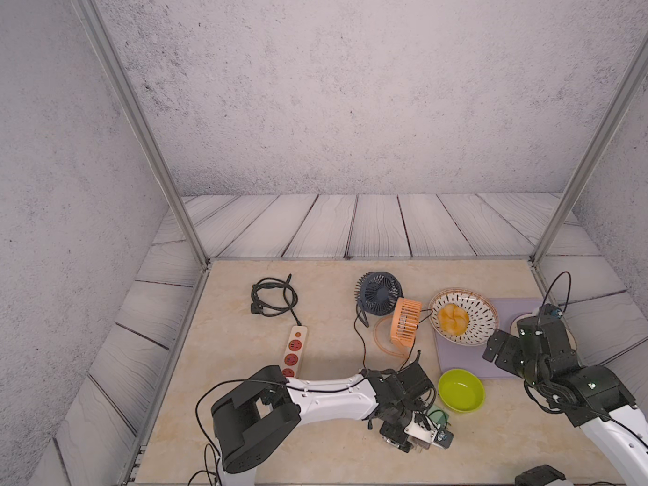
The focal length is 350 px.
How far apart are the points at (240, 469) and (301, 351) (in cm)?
49.5
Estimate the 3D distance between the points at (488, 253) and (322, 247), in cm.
59.4
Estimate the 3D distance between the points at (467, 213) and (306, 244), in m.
0.540
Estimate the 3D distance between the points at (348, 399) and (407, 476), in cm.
36.3
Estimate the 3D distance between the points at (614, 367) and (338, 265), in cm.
84.2
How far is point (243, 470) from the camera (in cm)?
49.1
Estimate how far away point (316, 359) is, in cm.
98.2
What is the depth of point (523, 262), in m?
1.230
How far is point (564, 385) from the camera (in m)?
0.498
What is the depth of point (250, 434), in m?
0.460
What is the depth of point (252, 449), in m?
0.455
